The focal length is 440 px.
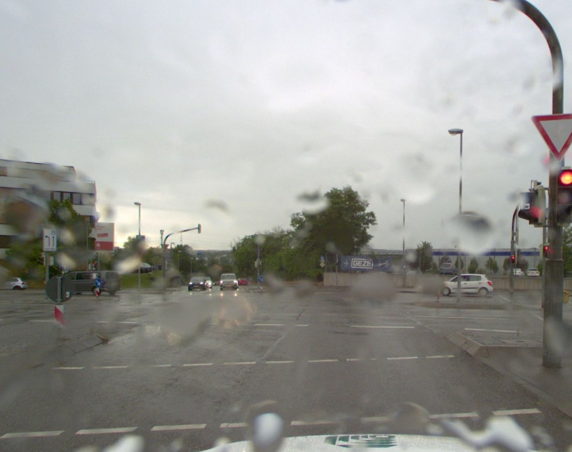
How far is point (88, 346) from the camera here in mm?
9800

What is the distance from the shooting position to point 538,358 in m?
6.77

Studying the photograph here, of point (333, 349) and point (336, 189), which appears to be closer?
point (333, 349)

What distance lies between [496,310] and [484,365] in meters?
11.3

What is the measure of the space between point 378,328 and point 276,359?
4633mm

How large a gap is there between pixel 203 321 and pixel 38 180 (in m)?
60.8

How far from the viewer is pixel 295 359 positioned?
24.6ft

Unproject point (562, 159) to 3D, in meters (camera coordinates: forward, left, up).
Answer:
(6.23, -4.25, 1.02)

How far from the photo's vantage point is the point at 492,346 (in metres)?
7.40

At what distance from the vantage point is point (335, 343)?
8970 mm

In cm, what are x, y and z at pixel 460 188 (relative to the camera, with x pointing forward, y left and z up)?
(1956, -816, 175)

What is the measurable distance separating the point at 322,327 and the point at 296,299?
44.6ft

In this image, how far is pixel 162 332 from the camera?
11856 millimetres

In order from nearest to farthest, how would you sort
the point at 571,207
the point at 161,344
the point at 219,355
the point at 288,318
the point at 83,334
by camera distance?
the point at 571,207
the point at 219,355
the point at 161,344
the point at 83,334
the point at 288,318

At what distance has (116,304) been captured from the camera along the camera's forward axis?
1044 cm

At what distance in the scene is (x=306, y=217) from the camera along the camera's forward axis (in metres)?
58.1

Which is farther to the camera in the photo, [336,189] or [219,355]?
[336,189]

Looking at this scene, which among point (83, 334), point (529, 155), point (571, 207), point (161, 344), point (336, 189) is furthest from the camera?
point (336, 189)

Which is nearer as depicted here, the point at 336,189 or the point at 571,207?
the point at 571,207

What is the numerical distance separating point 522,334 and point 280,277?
231 feet

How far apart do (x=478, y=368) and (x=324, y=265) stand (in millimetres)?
41919

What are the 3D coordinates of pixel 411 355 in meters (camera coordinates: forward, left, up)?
(7.28, -2.23, -2.24)

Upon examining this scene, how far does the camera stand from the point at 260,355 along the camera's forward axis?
796 centimetres
